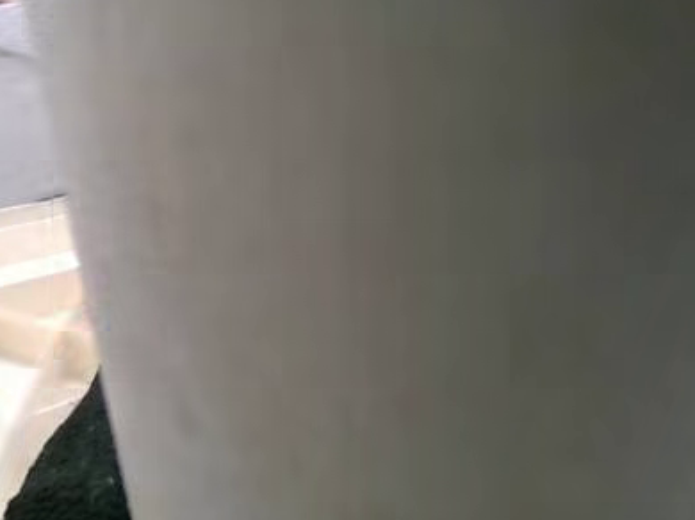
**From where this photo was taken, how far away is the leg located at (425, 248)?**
about 5 centimeters

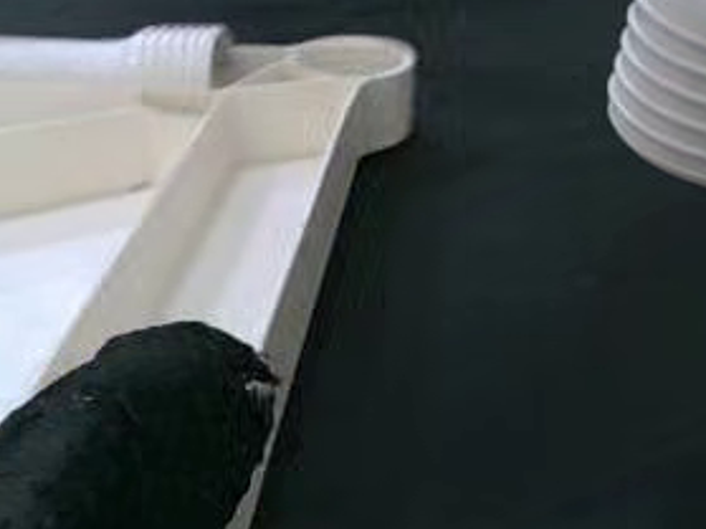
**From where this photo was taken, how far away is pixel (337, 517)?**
about 28 centimeters

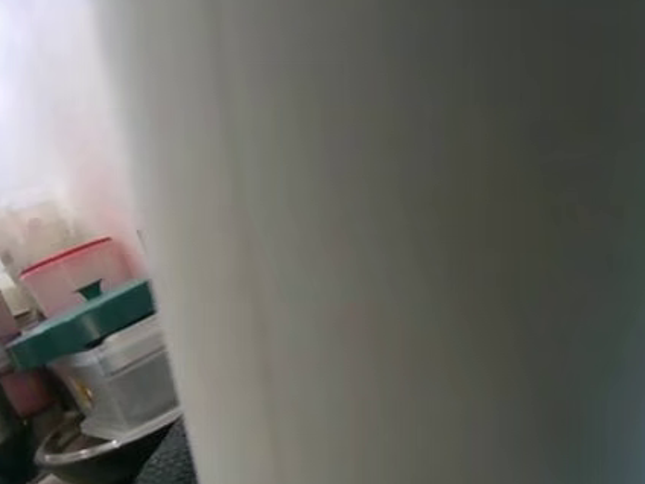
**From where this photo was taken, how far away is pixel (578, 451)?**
about 5 centimeters

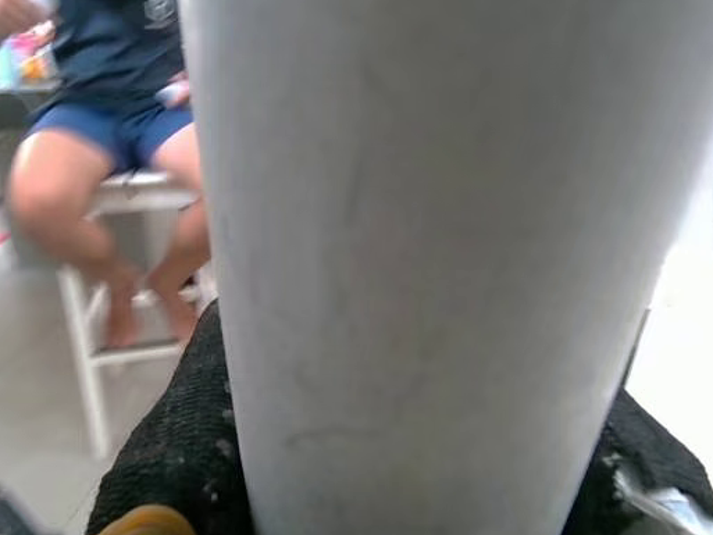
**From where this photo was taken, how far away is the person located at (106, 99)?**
about 105 centimeters

